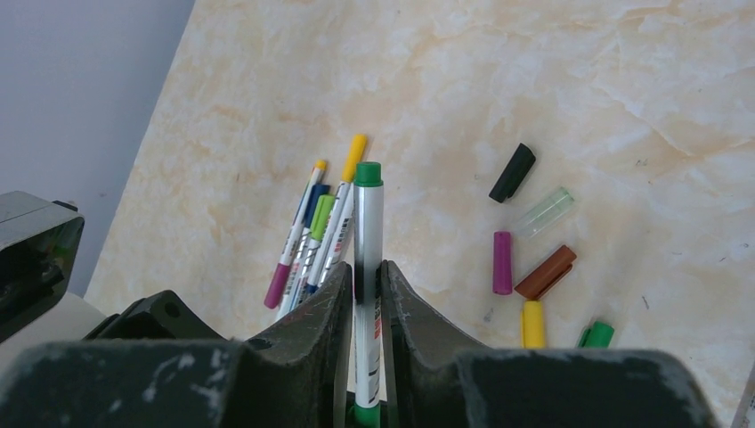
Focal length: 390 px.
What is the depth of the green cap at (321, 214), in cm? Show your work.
True size: about 3.9 cm
Endpoints: (313, 238), (328, 195)
Apparent size = sqrt((328 - 313)^2 + (238 - 195)^2) = 46 px
Distance = focal length * true size / apparent size = 390 * 3.9 / 46 = 33.1 cm
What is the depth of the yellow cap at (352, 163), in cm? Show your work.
True size: about 4.1 cm
Endpoints: (347, 181), (361, 135)
Apparent size = sqrt((361 - 347)^2 + (181 - 135)^2) = 48 px
Distance = focal length * true size / apparent size = 390 * 4.1 / 48 = 33.3 cm
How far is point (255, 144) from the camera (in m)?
0.405
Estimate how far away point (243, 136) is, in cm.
41.6
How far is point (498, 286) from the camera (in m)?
0.252
